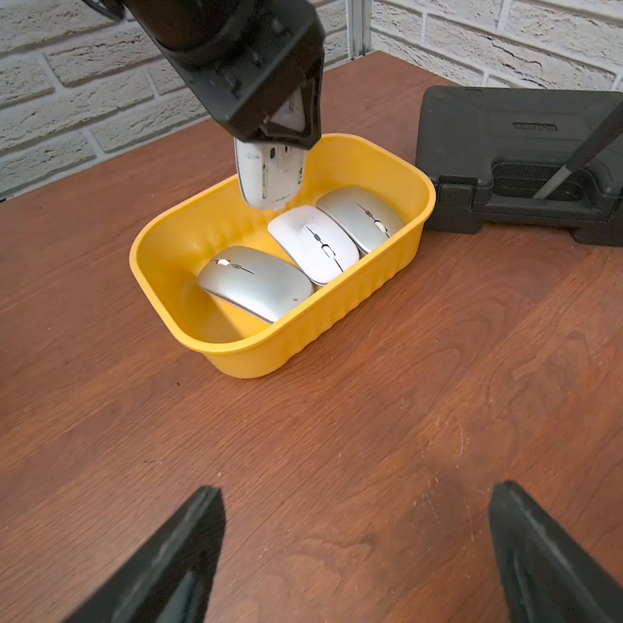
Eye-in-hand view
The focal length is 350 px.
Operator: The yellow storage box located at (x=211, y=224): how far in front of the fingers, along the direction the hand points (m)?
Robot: 0.269 metres forward.
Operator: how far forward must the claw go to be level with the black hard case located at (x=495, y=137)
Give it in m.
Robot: Estimated 0.335 metres.
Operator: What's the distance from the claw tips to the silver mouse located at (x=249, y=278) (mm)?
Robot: 245 millimetres, roughly.
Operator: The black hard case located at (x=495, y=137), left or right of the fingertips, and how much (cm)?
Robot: About 13.8 centimetres to the right, I think.
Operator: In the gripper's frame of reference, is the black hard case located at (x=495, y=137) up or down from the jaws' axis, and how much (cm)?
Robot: It's 7.3 centimetres up.
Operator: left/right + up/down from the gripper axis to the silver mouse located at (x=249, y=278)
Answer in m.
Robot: Move the gripper 0.099 metres to the left and 0.028 metres down.
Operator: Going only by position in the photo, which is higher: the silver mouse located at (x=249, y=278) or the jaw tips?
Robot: In the photo, the silver mouse located at (x=249, y=278) appears higher than the jaw tips.
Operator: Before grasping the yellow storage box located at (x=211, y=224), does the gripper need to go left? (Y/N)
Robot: Y.
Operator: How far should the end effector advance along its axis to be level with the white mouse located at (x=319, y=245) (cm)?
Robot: 25.3 centimetres ahead.
